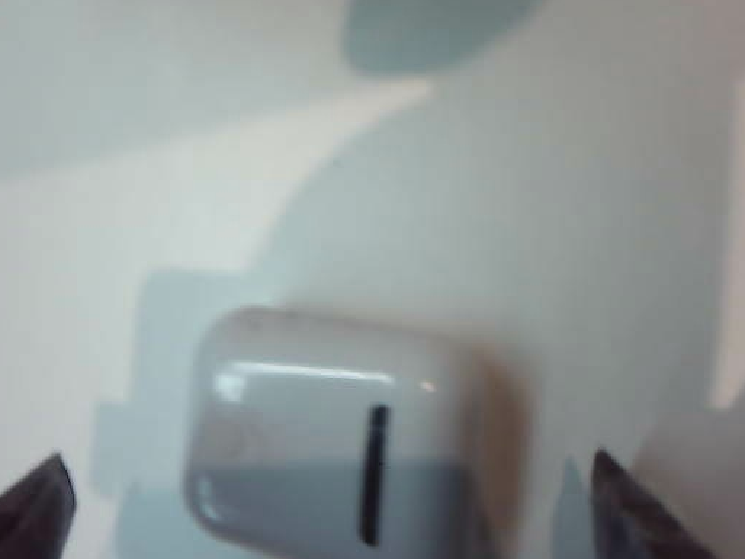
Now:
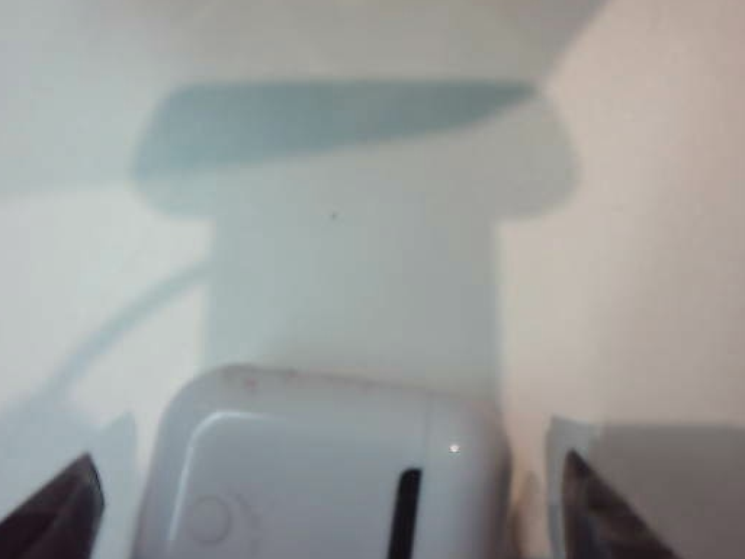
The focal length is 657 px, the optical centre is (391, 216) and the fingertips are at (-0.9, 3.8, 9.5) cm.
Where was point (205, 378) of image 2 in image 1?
[224, 319]
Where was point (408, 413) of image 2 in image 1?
[383, 349]
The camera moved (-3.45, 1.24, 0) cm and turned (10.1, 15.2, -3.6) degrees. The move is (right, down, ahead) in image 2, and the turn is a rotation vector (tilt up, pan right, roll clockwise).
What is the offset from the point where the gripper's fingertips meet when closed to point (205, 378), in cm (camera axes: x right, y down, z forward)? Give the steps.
In image 1: (224, 319)
Lens distortion: small
Without the rotation = (224, 319) rotated by (-10.1, -15.2, 3.6) degrees = (-6, 444)
Shift in x = -6 - 205 = -211 px
Pixels from centre = -6 - 391 = -397 px
Depth = (focal length * move right - pixels from centre * move ahead) / shift = (657 * (-3.45) - (-397) * 0) / (-211) = (-2266.65 - 0) / (-211) = -2266.65 / (-211) = 10.7 cm
Right of the camera = (x - centre x) * depth / focal length = (205 - 391) * 10.7 / 657 = -3.0 cm
Down from the camera = (y - centre y) * depth / focal length = (378 - 216) * 10.7 / 657 = 2.6 cm
From the fingertips = (right, down, depth) - fingertips = (-3.0, 2.6, 10.7) - (-0.9, 3.8, 9.5) = (-2.1, -1.2, 1.2) cm
Between the fingers? no
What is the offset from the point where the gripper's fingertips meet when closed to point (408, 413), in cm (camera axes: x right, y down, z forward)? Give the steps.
In image 1: (383, 349)
Lens distortion: small
Without the rotation = (383, 349) rotated by (-10.1, -15.2, 3.6) degrees = (185, 478)
Shift in x = 185 - 408 = -223 px
Pixels from centre = 185 - 391 = -206 px
Depth = (focal length * move right - pixels from centre * move ahead) / shift = (657 * (-3.45) - (-206) * 0) / (-223) = (-2266.65 - 0) / (-223) = -2266.65 / (-223) = 10.2 cm
Right of the camera = (x - centre x) * depth / focal length = (408 - 391) * 10.2 / 657 = 0.3 cm
Down from the camera = (y - centre y) * depth / focal length = (413 - 216) * 10.2 / 657 = 3.1 cm
From the fingertips = (right, down, depth) - fingertips = (0.3, 3.1, 10.2) - (-0.9, 3.8, 9.5) = (1.2, -0.7, 0.7) cm
Between the fingers? maybe
